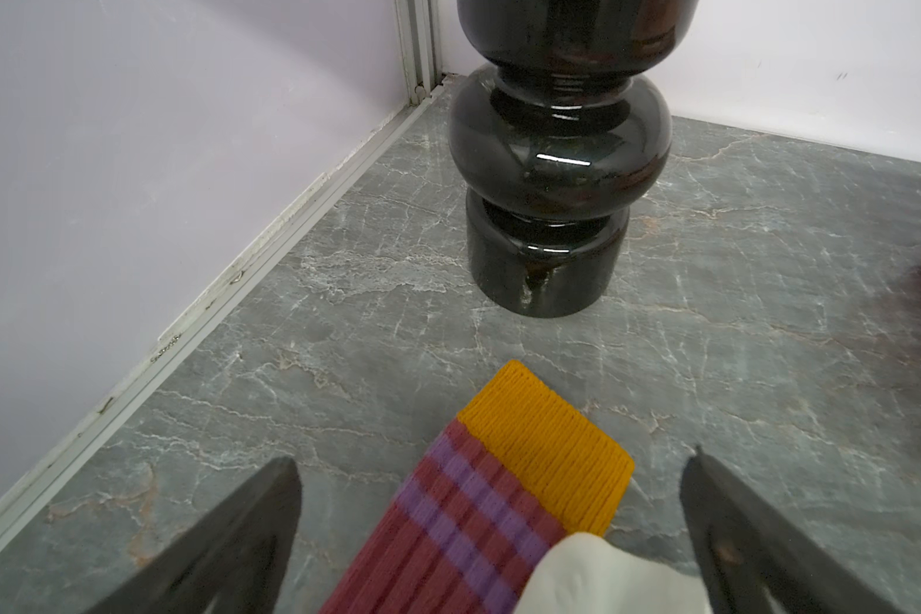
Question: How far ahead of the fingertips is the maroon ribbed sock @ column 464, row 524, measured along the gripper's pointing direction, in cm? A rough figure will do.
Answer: 3 cm

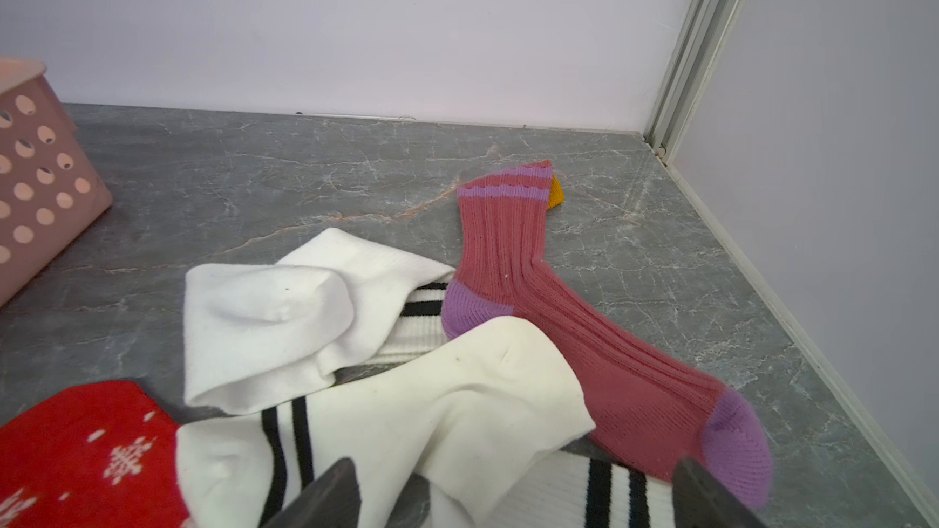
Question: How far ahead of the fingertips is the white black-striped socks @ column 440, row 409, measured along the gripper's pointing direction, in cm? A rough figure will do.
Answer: 6 cm

